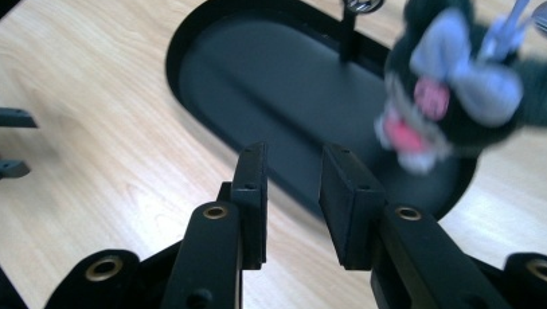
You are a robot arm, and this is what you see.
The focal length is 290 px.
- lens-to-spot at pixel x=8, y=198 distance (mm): 304
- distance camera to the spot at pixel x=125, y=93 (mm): 321
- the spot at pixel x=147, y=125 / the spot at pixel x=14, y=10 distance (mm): 289
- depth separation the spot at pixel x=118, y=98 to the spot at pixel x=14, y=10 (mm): 72
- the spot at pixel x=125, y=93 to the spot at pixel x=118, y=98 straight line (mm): 9
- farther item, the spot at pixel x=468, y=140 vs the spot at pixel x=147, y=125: spot at pixel x=147, y=125
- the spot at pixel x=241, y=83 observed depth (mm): 299
